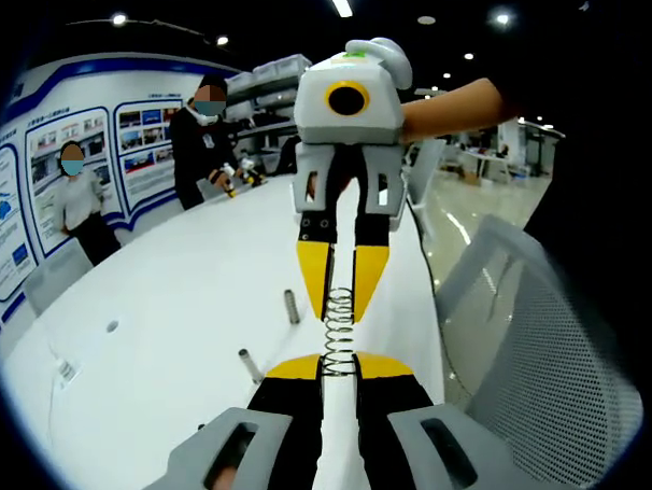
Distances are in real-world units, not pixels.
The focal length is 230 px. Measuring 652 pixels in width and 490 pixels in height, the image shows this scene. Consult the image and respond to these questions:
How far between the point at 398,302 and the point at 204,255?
1.654 feet

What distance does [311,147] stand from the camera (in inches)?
6.38

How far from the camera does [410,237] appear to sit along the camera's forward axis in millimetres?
547

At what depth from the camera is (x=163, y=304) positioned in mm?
376

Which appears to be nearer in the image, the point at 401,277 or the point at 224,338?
the point at 224,338

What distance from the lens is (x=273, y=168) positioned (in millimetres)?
2335

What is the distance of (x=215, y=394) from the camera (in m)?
0.212

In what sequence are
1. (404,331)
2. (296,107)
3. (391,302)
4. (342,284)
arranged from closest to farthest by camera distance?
(296,107), (404,331), (391,302), (342,284)

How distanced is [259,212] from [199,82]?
259.3 centimetres

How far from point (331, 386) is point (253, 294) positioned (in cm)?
23.2

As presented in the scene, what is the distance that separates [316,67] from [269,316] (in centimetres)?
33.4

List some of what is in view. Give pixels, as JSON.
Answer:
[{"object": "spring", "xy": [338, 330]}]

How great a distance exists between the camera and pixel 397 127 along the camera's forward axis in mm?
137

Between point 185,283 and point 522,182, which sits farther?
point 522,182

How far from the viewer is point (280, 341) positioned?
0.962 ft

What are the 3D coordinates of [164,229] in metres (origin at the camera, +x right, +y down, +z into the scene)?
(-0.748, -0.072, 0.860)

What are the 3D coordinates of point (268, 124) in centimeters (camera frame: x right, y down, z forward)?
(-59.9, -124.7, 207.5)

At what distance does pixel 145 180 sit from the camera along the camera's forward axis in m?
1.678
